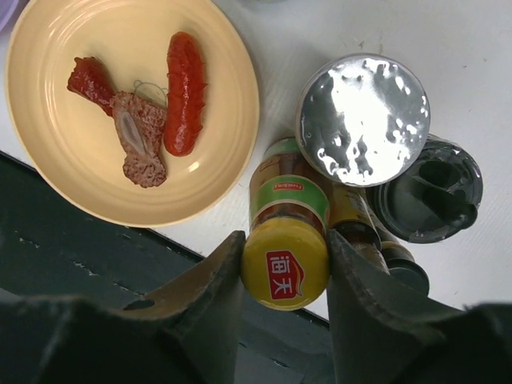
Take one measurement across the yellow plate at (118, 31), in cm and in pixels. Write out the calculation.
Physical size ≈ 19.7 cm
Edge pixels: (10, 113), (258, 113)
Size in pixels = 258 − 10 = 248 px
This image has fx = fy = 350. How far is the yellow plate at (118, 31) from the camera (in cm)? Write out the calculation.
Distance from the camera = focal length × physical size ÷ size in pixels = 350 × 19.7 ÷ 248 = 27.8 cm
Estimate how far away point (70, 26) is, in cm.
26.6
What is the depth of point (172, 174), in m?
0.304
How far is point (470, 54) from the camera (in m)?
0.277
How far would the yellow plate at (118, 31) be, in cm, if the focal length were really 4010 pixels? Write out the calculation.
Distance from the camera = focal length × physical size ÷ size in pixels = 4010 × 19.7 ÷ 248 = 318.5 cm
